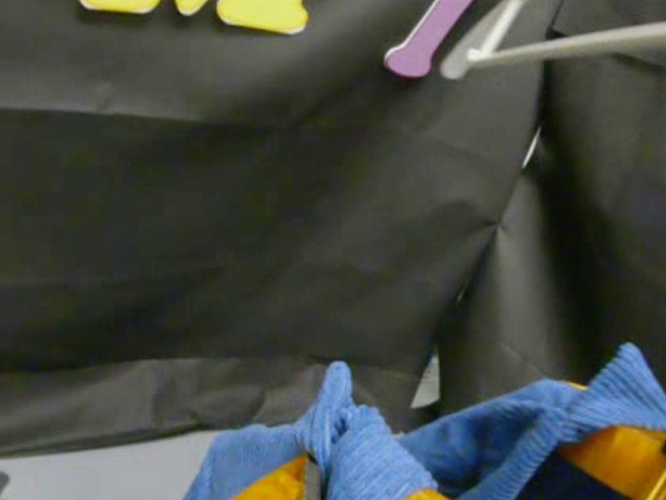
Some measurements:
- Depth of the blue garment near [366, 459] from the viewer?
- 12.9 centimeters
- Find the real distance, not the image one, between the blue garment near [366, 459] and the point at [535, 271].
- 93.3 centimeters
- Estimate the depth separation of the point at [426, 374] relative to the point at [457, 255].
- 19.4 centimeters
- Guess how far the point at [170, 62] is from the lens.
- 60.0 centimeters
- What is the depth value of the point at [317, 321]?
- 99.1 centimeters
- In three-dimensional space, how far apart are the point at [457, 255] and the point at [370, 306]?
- 22.0 centimeters
